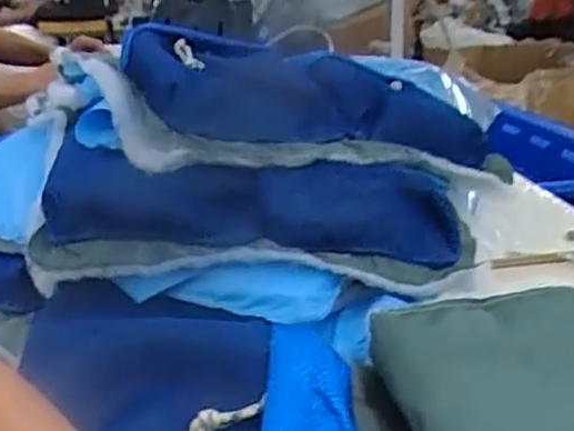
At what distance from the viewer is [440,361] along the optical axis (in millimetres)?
367

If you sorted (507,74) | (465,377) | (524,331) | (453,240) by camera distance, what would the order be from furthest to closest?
(507,74) > (453,240) > (524,331) > (465,377)

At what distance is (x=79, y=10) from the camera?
2.465 metres

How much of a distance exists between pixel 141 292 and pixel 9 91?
35.87 inches

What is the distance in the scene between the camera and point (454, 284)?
0.471 meters

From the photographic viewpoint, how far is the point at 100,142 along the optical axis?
49.4 centimetres

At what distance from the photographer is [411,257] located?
1.596ft

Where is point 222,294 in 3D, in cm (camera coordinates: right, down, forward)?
(-4.1, 5.0, 45.5)

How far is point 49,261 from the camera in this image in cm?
45.3

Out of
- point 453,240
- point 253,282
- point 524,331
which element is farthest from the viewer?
point 453,240

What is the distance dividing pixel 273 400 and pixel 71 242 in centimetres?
18.9

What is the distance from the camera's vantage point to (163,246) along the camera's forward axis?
465mm

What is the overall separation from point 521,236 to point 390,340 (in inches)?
12.75

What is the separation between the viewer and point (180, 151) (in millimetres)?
465

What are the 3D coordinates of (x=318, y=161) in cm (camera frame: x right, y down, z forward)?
(2.2, -3.7, 50.0)

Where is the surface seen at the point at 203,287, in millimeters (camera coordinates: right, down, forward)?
(-53, 46, 460)

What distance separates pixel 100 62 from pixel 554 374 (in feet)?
1.318

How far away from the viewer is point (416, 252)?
1.605ft

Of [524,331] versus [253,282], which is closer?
[524,331]

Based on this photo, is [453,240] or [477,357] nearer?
[477,357]

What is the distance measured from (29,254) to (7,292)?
5.0 centimetres

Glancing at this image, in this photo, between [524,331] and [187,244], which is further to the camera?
[187,244]

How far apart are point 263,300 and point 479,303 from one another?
132mm
